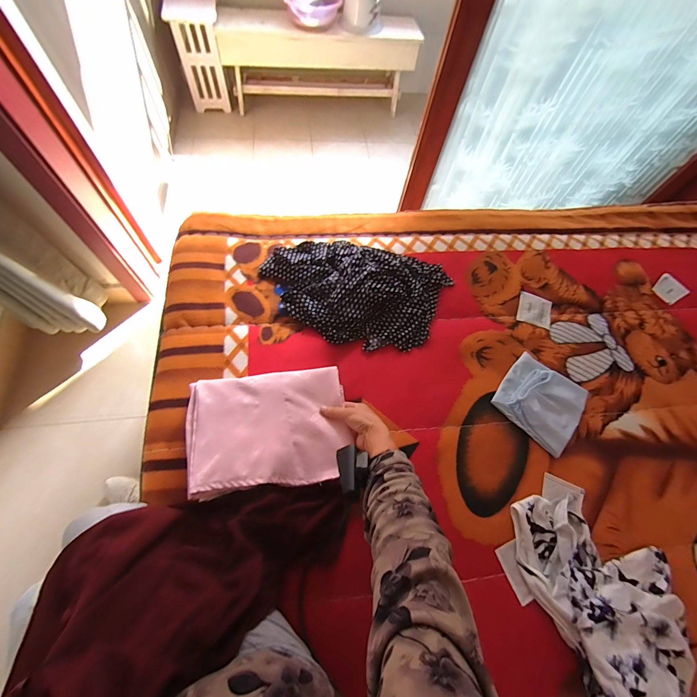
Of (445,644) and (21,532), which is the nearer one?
(445,644)

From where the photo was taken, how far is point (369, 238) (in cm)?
76.8

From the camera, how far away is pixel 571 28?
69.4cm

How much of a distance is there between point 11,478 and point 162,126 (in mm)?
1511

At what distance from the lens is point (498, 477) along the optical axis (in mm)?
560

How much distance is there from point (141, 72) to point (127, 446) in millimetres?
1486

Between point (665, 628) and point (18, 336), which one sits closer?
point (665, 628)

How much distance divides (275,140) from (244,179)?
28.0 cm

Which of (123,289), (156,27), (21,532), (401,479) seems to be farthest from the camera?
(156,27)

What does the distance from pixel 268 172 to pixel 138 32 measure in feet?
2.27

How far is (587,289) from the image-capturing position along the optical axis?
75.5 cm

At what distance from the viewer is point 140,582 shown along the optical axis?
38.6 centimetres

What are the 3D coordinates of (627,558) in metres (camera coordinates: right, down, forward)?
(0.442, 0.332, 0.508)

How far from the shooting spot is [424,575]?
27.2 centimetres

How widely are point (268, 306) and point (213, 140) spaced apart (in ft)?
4.84

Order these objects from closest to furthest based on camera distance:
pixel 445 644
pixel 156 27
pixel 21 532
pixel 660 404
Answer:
pixel 445 644
pixel 660 404
pixel 21 532
pixel 156 27

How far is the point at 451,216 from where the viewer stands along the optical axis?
0.83 metres

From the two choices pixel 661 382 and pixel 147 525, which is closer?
pixel 147 525

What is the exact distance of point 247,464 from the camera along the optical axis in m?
0.48

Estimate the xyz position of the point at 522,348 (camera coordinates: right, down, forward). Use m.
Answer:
(0.365, 0.000, 0.673)

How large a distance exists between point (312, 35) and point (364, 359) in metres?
1.82

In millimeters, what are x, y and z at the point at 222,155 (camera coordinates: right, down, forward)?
(-640, -979, 1629)

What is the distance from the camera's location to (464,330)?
67.9cm
